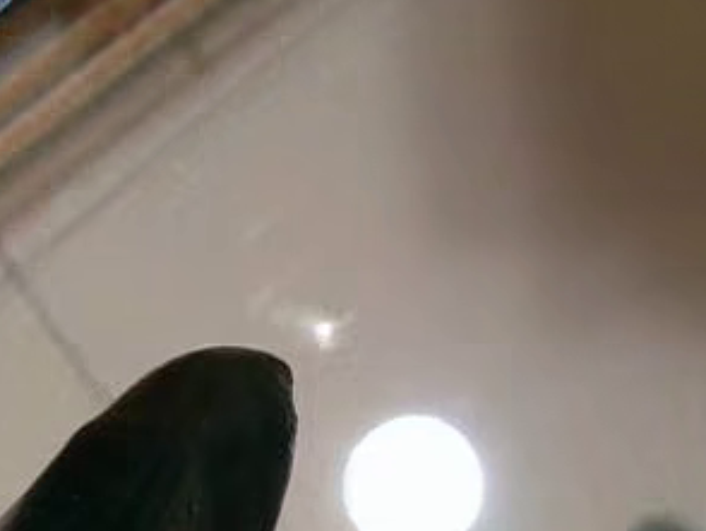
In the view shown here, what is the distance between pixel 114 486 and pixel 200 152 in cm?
68.9

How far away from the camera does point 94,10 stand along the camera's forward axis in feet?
2.407

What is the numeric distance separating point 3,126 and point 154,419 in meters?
0.734

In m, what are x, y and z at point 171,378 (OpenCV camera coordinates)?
(-0.016, 0.010, 0.092)

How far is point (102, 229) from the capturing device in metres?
0.759

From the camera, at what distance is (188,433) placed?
0.260ft

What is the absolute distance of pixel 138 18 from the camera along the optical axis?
2.461ft

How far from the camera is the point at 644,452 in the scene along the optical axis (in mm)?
649

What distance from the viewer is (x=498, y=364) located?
2.263 feet

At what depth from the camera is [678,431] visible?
0.647 m

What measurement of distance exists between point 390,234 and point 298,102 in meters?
0.118

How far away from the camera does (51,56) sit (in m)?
0.743

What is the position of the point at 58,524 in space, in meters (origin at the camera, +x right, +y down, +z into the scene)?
(-0.019, 0.018, 0.069)

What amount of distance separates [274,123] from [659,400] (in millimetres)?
342

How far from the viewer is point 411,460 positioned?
68.7 centimetres

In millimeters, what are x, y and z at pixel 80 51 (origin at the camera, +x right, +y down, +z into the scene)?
(-192, -153, 750)

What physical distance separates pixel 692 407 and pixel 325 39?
37.6cm
